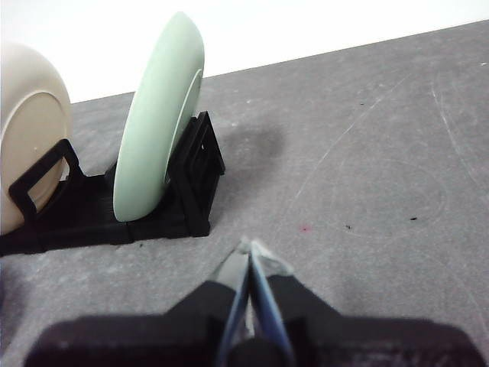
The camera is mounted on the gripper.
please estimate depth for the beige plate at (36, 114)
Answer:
34.2 centimetres
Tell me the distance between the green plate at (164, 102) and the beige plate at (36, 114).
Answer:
17.8 centimetres
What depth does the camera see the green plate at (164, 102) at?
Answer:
24.8 centimetres
